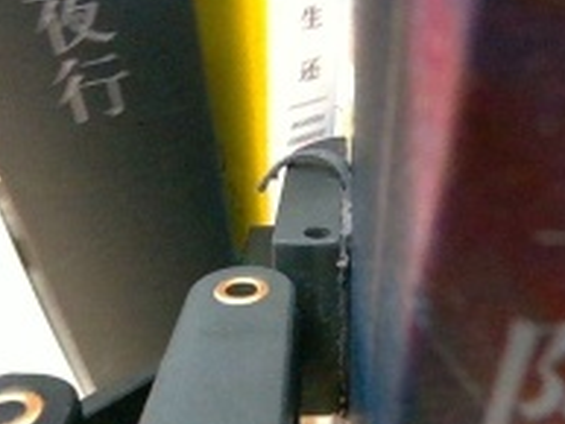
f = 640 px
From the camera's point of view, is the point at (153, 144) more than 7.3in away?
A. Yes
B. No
B. No
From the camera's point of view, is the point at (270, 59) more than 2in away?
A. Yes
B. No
A. Yes
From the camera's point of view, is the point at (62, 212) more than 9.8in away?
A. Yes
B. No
B. No
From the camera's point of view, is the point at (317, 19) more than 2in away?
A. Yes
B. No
A. Yes
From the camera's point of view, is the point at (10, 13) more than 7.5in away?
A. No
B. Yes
A. No
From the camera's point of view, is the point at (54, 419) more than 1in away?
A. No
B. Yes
B. Yes
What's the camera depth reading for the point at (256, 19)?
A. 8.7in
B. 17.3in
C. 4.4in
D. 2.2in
C. 4.4in
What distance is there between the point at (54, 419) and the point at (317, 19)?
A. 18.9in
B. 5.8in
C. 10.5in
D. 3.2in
D. 3.2in
